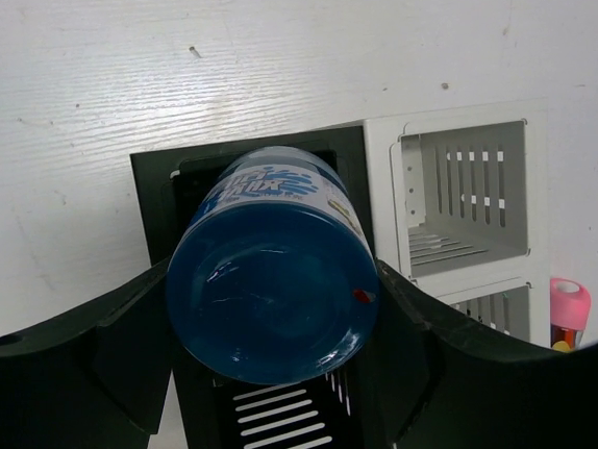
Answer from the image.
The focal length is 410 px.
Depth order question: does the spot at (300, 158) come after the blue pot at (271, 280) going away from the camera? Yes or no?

Yes.

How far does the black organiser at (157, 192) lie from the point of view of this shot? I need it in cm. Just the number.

17.5

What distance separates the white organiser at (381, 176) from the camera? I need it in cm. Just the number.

20.4

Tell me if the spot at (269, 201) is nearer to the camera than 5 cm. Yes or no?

No.

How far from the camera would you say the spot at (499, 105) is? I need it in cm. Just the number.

21.1

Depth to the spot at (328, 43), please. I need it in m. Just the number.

0.314

